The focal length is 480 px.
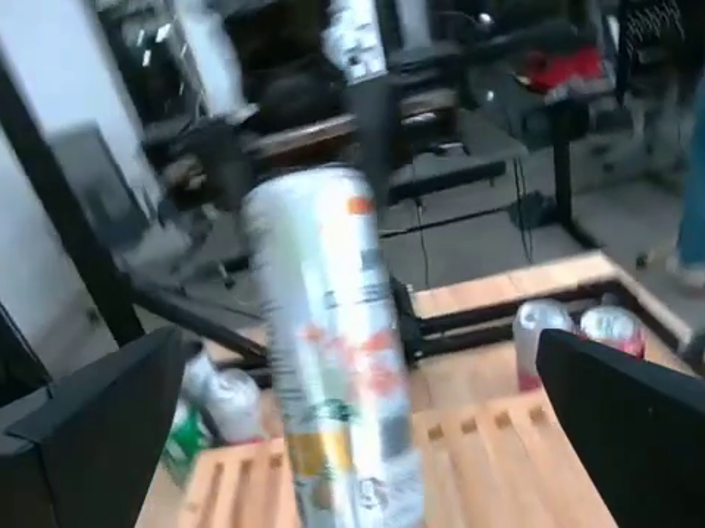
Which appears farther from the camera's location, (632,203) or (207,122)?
(632,203)

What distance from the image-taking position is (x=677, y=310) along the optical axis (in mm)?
1949

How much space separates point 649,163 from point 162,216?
3191 millimetres

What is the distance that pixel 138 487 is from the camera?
8.3cm

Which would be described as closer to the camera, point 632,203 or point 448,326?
point 448,326

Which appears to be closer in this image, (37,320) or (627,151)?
(37,320)

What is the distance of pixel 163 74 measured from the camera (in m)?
3.35

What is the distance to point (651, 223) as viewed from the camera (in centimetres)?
253.8

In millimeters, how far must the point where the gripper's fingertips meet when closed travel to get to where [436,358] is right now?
639

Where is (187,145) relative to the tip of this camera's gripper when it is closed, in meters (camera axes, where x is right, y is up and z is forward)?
(-0.097, 0.084, 0.150)

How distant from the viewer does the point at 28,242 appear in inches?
115.23

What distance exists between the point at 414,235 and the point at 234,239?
6.632ft

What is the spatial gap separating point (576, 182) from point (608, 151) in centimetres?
40.8

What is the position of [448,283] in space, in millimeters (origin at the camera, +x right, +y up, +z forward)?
(497, -102, 2507)

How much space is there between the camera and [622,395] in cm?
8.4

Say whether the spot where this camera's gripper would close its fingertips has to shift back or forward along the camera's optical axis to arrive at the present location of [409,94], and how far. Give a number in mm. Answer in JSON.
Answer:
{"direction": "forward", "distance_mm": 150}

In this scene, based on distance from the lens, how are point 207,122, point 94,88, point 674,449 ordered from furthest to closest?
point 94,88, point 207,122, point 674,449

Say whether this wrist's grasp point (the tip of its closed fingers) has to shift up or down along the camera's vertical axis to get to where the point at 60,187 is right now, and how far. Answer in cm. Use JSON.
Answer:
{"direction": "up", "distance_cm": 11.8}

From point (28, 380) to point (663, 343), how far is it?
96.3 centimetres

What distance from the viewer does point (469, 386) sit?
0.66m

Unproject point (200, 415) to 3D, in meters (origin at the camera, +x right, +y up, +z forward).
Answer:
(-0.189, -0.188, 0.579)

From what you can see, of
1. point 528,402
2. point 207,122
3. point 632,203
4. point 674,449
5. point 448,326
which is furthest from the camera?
point 632,203

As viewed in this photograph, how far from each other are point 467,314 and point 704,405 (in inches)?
28.53

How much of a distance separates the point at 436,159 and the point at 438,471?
831 mm

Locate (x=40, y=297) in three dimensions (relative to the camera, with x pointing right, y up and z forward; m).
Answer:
(-2.050, -0.216, 2.994)

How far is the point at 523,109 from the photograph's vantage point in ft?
11.04

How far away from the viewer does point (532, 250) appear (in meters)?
2.61
